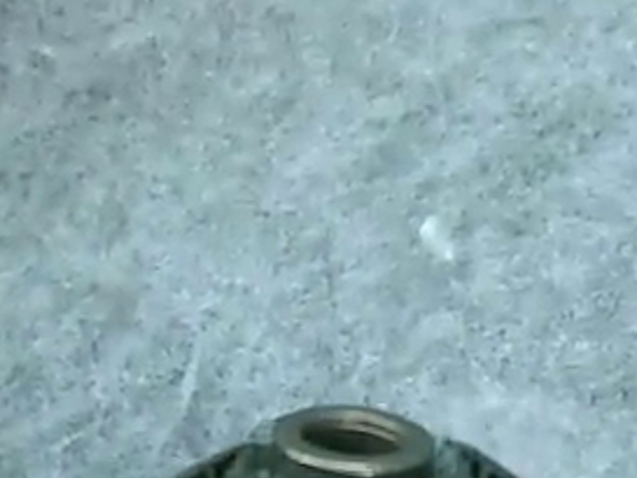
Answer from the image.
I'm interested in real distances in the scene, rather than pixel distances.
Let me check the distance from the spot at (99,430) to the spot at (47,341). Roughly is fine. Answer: 2 centimetres.
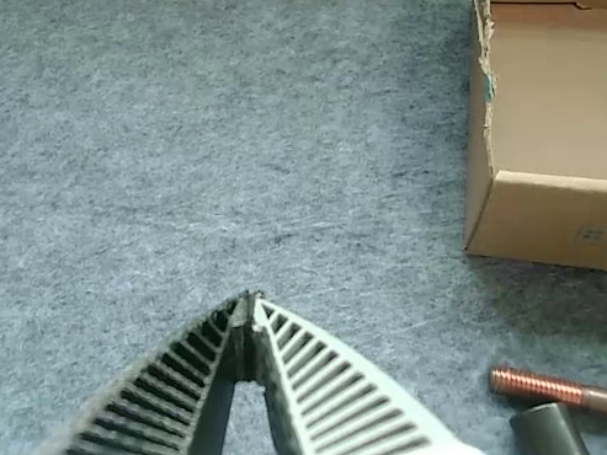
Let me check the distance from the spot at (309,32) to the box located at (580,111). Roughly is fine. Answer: 14 centimetres.
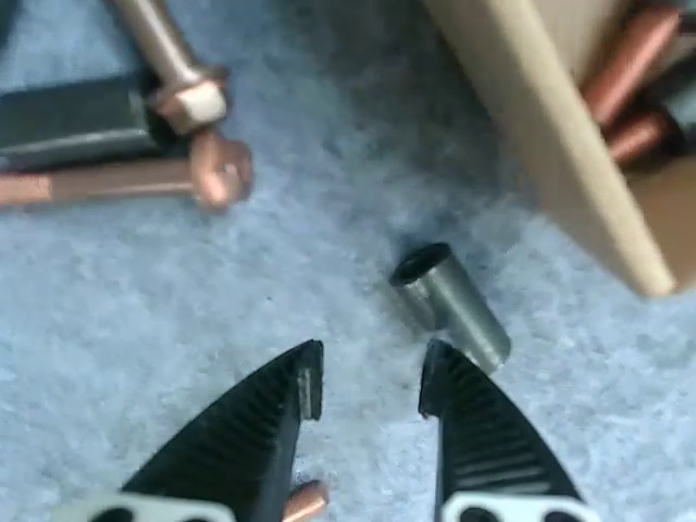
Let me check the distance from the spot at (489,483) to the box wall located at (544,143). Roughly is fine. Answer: 6 centimetres.
